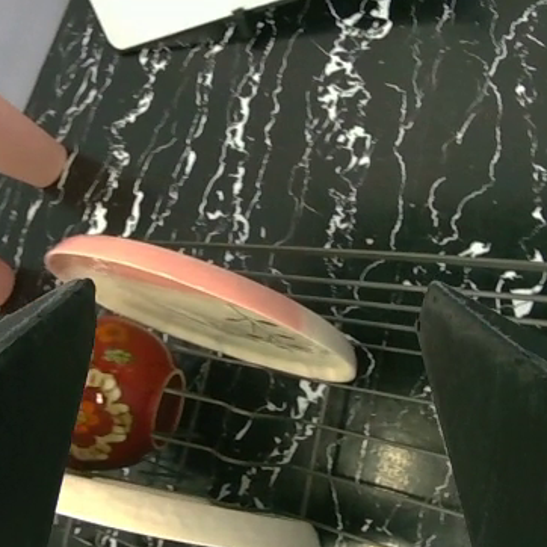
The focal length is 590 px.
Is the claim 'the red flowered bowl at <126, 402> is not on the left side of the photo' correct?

no

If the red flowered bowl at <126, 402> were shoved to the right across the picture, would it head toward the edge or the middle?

the middle

